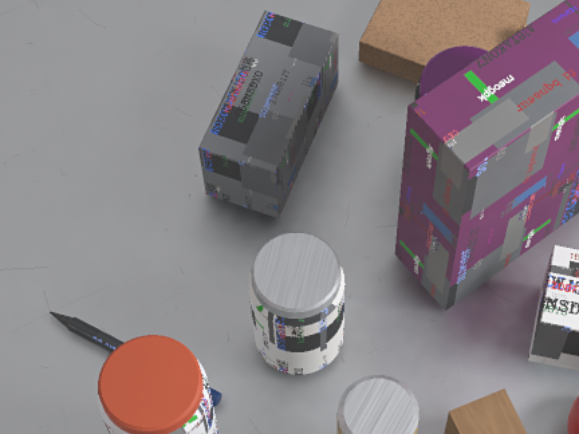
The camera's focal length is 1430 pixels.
distance from the jar at (160,417) to the box at (434,19) is roughly 0.452 metres
Comparing the point at (390,182) and the jar at (160,417), the smaller distance from the camera belongs to the jar at (160,417).
The distance from the camera to the box at (434,19) is 1.186 metres.
The camera is separated from the point at (77,62) by 1.210 metres.
The distance between the lens and the point at (446,379) is 1.068 metres.
